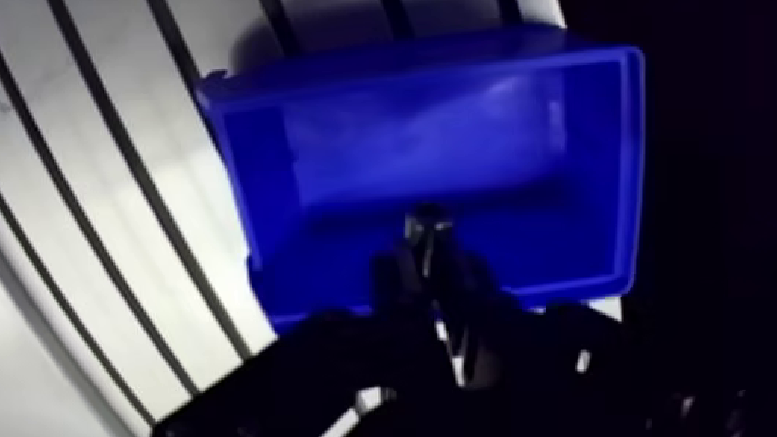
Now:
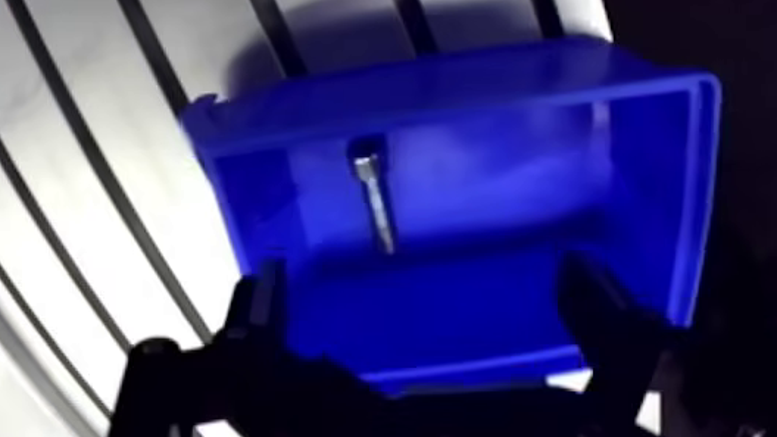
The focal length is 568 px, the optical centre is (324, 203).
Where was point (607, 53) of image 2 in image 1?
[558, 36]
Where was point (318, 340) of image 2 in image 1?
[310, 281]
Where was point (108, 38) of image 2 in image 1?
[132, 22]
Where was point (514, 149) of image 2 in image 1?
[480, 120]
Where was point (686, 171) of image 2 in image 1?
[620, 128]
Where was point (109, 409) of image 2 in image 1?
[115, 367]
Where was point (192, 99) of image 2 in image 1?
[204, 75]
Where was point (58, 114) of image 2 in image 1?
[84, 88]
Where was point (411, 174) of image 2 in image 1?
[391, 141]
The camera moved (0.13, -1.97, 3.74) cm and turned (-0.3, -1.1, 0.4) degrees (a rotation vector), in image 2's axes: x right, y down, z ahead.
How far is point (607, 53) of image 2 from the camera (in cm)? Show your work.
Match in image 1: (558, 36)
Lens distortion: too large to triangulate
Estimated depth ≈ 17.0 cm
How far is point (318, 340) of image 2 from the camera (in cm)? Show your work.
Match in image 1: (310, 281)
Lens distortion: small
Without the rotation = (310, 281) rotated by (0.3, 1.1, -0.4) degrees = (321, 278)
Disparity in y = 278 − 340 = -62 px
Pixels from centre = 278 − 203 = 75 px
Depth = (focal length × move down − pixels from centre × move ahead) ÷ disparity = (568 × (-1.97) − 75 × 3.74) ÷ (-62) = (-1118.96 − 280.5) ÷ (-62) = -1399.46 ÷ (-62) = 22.6 cm
